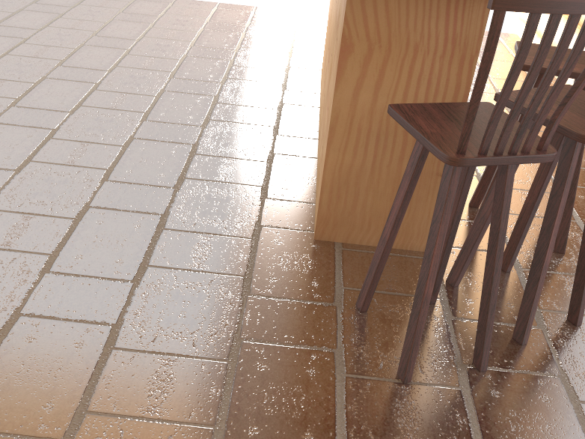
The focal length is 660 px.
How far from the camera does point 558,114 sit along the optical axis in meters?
1.93

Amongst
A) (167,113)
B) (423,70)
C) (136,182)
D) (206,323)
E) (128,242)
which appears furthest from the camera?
(167,113)

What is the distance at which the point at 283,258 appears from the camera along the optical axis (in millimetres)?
2903

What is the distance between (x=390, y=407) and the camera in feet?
7.22

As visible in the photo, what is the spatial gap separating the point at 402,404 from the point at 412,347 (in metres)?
0.19

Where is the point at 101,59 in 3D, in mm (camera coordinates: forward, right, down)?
(4973, -1434, -1197)

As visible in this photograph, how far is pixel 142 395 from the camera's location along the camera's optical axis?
2134mm

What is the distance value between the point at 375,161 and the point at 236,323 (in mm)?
926

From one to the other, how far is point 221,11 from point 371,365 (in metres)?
5.01

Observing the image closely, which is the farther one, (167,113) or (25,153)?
(167,113)

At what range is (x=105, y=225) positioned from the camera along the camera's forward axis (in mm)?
2994

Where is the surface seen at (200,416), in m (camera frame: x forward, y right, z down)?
(2.08, -0.29, 0.62)

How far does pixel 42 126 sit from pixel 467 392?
2.83 metres

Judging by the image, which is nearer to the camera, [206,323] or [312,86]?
[206,323]

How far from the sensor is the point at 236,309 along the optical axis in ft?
8.41

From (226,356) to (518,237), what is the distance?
1375 millimetres

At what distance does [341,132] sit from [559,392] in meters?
1.30

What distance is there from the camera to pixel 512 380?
2.37m

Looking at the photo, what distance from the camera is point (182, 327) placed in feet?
8.02

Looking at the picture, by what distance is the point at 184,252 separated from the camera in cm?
287

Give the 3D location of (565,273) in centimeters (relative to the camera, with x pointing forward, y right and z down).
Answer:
(303, 124, 24)

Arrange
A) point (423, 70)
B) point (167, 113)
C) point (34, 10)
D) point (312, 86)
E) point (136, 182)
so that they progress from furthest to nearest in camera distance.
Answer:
1. point (34, 10)
2. point (312, 86)
3. point (167, 113)
4. point (136, 182)
5. point (423, 70)

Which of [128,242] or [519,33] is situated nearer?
[128,242]
